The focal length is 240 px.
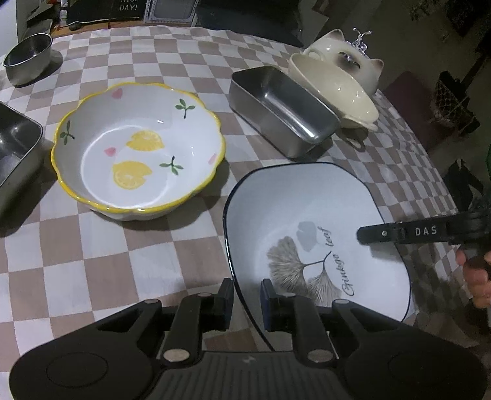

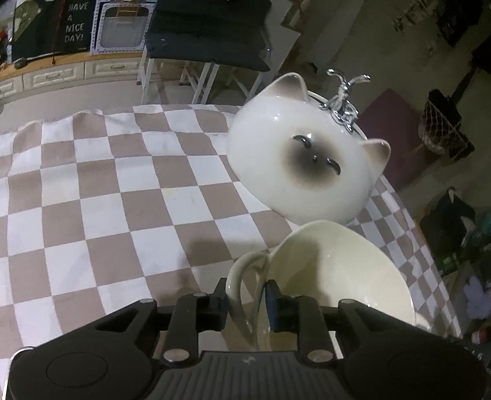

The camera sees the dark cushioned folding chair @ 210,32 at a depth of 135.2 cm.
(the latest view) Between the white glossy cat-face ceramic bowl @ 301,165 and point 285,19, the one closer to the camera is the white glossy cat-face ceramic bowl @ 301,165.
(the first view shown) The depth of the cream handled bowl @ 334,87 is 42.6 cm.
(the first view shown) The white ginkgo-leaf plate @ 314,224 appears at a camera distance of 22.3 cm.
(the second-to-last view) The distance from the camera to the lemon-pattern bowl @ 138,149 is 20.6 cm.
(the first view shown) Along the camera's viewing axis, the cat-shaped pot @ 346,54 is 39.5 cm out.
